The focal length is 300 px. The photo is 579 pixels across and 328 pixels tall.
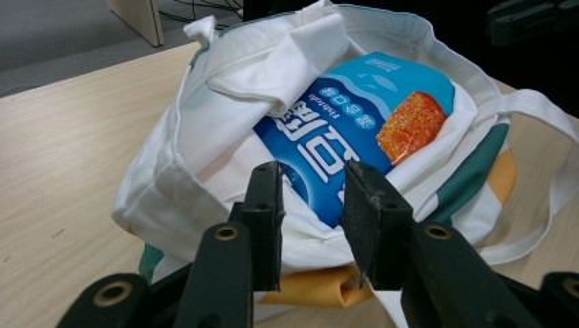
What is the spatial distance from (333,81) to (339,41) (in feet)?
0.19

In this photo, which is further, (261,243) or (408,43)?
(408,43)

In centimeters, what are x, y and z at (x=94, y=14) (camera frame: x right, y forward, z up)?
(-130.8, 197.3, 100.6)

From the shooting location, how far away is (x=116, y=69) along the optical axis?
1.267ft

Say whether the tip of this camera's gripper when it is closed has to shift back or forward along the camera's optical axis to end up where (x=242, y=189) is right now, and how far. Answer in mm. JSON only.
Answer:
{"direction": "forward", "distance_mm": 74}

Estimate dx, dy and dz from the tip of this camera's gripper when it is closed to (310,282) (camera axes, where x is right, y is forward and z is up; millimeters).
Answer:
(2, 44, -55)

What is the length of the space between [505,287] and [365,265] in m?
0.04

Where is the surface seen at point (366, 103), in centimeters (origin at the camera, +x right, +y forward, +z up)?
(6.6, 25.4, 5.2)

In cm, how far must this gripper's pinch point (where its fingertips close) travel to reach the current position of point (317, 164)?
10.9

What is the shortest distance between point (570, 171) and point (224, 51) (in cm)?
31.6

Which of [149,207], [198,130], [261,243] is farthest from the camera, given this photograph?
[198,130]

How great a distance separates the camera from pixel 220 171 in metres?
0.20

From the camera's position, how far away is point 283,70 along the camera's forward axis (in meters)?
0.25

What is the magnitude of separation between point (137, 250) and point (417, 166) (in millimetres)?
223

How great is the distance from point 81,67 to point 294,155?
1829 mm

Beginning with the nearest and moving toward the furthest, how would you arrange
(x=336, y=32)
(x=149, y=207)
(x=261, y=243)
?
(x=261, y=243) < (x=149, y=207) < (x=336, y=32)

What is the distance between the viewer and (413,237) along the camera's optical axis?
0.227 ft

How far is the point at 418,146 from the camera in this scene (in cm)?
24.2

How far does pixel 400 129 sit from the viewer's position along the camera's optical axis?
24.2cm

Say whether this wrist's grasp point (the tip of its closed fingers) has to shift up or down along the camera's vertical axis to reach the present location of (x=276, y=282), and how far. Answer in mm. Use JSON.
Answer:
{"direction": "down", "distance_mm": 25}

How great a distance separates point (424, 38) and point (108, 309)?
0.33 metres

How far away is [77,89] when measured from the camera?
0.35 meters

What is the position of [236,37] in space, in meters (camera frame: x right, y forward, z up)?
(-0.047, 0.261, 0.112)

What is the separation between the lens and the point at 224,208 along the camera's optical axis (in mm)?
131

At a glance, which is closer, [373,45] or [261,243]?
[261,243]

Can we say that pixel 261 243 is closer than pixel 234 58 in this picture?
Yes

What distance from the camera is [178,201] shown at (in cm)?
13.5
